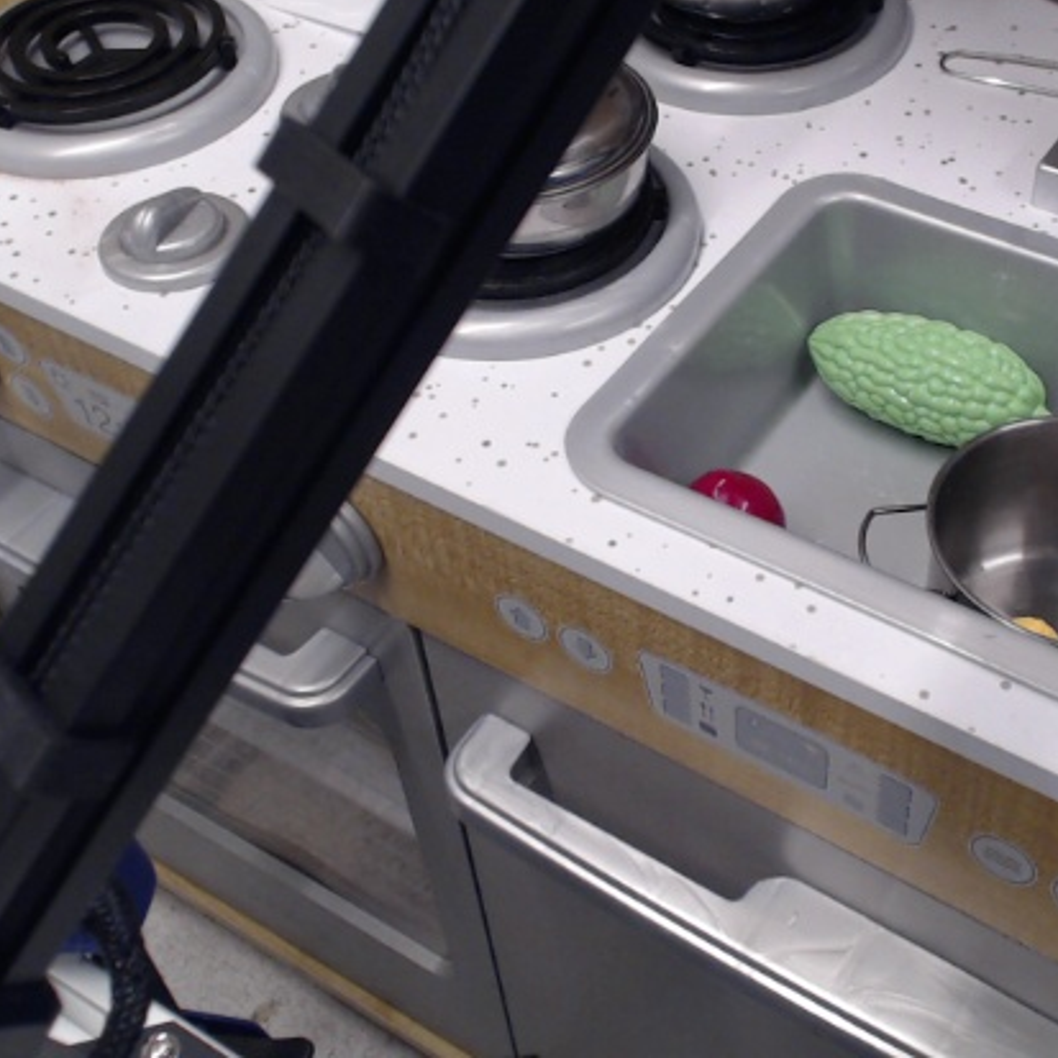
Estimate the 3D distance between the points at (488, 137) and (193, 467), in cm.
5.1
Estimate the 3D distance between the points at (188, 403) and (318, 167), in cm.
3.2
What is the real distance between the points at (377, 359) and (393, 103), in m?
0.030
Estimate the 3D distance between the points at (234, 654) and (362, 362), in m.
0.042
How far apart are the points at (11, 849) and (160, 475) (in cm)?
4.8
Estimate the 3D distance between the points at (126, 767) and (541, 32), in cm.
10.2
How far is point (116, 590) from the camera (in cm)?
18.2
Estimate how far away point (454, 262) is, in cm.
18.6
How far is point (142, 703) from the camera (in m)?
0.187
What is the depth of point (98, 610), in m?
0.183
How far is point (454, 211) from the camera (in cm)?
18.2
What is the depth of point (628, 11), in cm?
18.5
